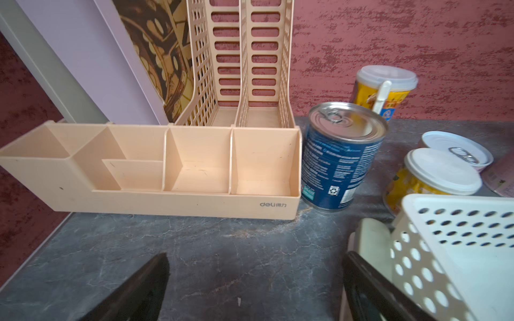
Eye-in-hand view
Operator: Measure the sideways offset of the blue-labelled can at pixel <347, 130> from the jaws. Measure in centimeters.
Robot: 10.0 cm to the right.
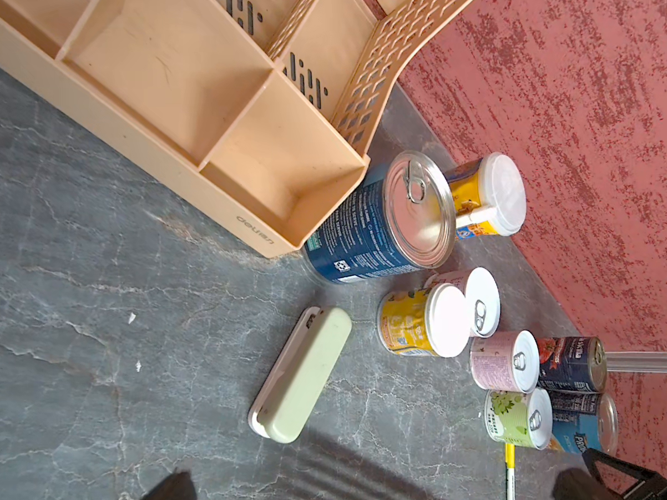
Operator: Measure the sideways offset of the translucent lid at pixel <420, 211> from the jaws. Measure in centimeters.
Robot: 3.6 cm to the right.
